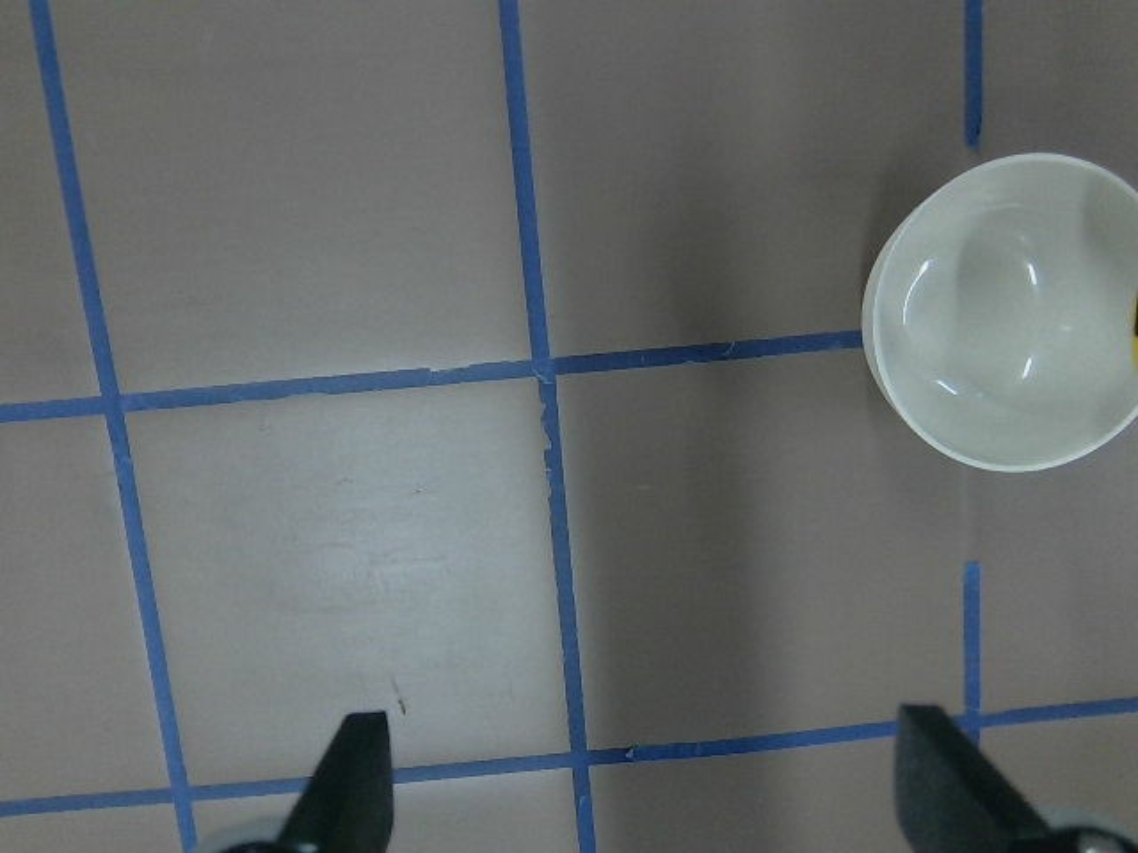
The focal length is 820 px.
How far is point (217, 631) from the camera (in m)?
0.480
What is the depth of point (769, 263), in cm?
45.4
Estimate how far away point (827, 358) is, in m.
0.464
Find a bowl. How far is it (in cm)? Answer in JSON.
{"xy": [1005, 311], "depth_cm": 46.1}
